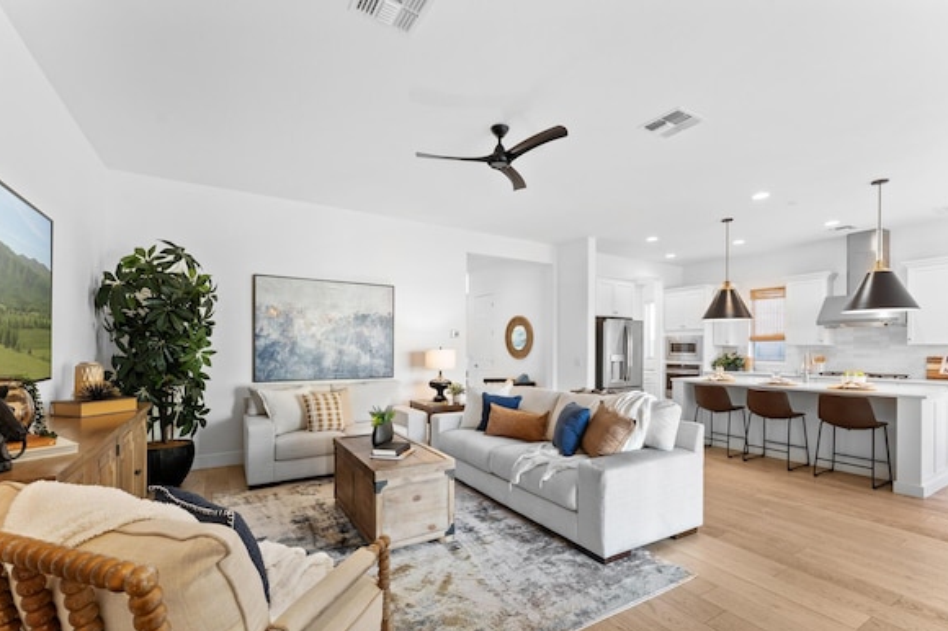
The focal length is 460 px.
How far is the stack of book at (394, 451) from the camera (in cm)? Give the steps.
Opposite edges: (371, 450), (412, 450)
Real size ≈ 26.4 cm
Size in pixels = 412 − 371 = 41 px
Depth = focal length × real size ÷ size in pixels = 460 × 26.4 ÷ 41 = 296.2 cm
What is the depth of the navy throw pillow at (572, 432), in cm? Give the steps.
Opposite edges: (579, 404), (560, 454)
Real size ≈ 37.9 cm
Size in pixels = √((579 − 560)² + (454 − 404)²) = 53 px
Depth = focal length × real size ÷ size in pixels = 460 × 37.9 ÷ 53 = 328.9 cm
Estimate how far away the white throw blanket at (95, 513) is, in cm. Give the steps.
Opposite edges: (0, 502), (199, 521)
Real size ≈ 39.7 cm
Size in pixels = √((199 − 0)² + (521 − 502)²) = 200 px
Depth = focal length × real size ÷ size in pixels = 460 × 39.7 ÷ 200 = 91.3 cm
